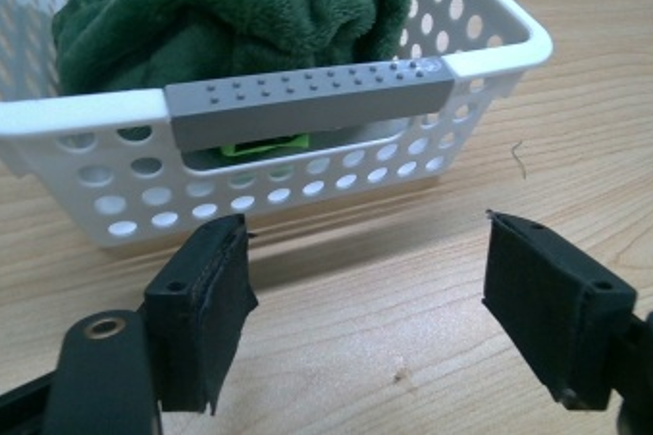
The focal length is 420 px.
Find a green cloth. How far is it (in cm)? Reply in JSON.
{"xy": [139, 37], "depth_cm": 13.6}
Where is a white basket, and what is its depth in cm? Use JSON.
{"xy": [139, 189], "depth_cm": 12.7}
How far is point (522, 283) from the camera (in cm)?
8.8
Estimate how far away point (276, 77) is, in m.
0.109
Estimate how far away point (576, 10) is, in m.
0.322
